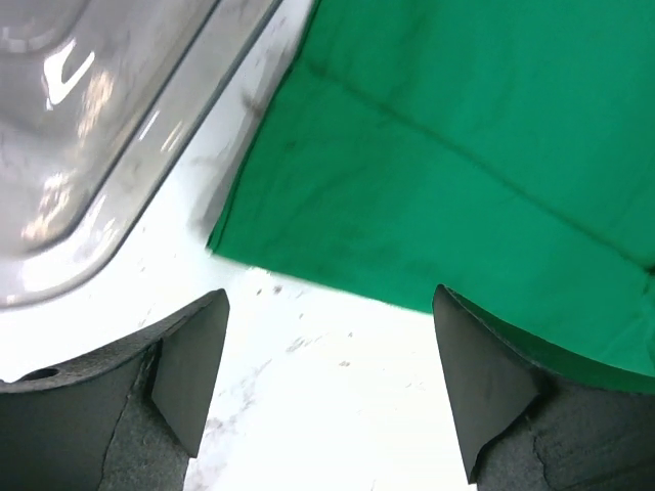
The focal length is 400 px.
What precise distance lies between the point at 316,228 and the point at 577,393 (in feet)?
0.652

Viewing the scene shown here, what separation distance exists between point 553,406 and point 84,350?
0.244m

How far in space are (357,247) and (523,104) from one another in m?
0.149

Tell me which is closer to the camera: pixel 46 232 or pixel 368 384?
pixel 46 232

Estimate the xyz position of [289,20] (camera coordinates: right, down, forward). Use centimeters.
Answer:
(-2.3, -11.6, 20.5)

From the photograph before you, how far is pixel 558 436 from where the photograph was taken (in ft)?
0.218

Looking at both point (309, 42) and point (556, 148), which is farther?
point (556, 148)

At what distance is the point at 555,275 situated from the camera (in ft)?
1.126

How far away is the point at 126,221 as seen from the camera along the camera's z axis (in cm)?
21.2

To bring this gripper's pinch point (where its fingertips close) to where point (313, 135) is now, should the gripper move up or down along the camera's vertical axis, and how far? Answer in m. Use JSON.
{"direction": "up", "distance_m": 0.083}

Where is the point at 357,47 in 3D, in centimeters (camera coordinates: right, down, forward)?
(1.4, -11.0, 22.0)

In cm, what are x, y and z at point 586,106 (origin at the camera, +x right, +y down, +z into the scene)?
(18.5, -10.3, 28.9)

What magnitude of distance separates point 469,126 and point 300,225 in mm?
129

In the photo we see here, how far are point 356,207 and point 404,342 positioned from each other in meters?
0.122

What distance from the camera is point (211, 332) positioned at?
12.7 centimetres

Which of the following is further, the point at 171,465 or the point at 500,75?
the point at 500,75

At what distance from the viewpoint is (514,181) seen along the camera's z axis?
0.957 ft

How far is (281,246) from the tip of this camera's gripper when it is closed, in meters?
0.104

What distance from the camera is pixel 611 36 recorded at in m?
0.275

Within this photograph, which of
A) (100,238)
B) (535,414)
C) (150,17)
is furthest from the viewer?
(100,238)

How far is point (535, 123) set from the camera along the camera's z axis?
27.9 centimetres

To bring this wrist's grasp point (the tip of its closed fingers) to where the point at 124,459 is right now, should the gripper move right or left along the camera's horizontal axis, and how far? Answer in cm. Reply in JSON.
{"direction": "left", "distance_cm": 3.8}

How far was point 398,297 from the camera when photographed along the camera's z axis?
0.293 m

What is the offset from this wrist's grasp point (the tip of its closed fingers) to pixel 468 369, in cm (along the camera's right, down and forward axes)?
(3.9, 1.5, -3.8)

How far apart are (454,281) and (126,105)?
9.58 inches

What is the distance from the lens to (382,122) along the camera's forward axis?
0.241m

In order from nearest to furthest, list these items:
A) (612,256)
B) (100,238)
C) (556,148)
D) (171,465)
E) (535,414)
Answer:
1. (535,414)
2. (171,465)
3. (100,238)
4. (556,148)
5. (612,256)
